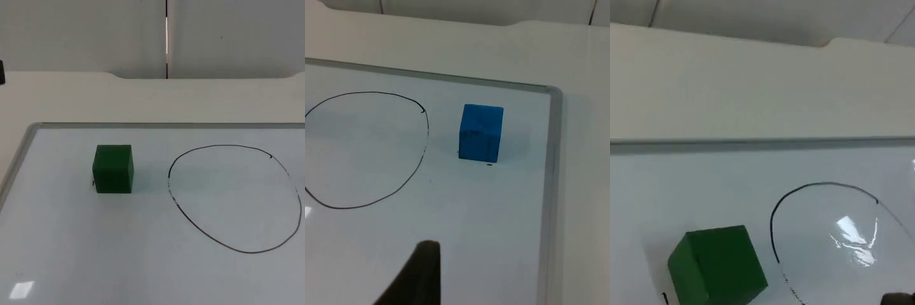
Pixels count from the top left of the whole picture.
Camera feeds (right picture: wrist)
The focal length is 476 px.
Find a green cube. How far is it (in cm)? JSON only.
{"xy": [717, 272], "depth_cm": 32.8}
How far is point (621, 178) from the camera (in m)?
0.406
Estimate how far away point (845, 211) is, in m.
0.499
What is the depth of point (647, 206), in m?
0.400
